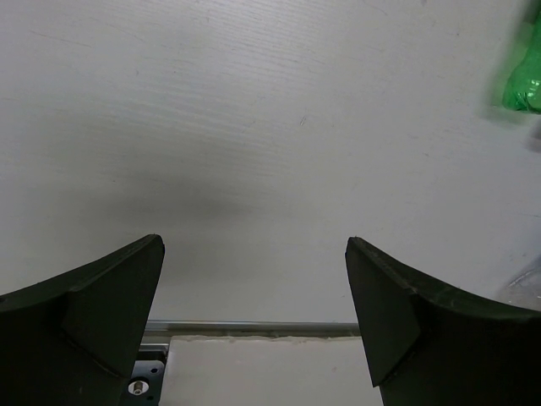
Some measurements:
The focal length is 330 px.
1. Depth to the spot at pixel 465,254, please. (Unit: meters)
0.363 m
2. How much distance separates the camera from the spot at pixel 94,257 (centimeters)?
26.5 cm
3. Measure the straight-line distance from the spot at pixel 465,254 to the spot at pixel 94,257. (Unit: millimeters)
372 mm
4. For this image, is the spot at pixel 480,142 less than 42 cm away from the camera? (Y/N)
Y
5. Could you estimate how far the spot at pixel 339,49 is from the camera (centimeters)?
23.9 cm
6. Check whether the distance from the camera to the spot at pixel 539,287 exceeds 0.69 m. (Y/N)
N
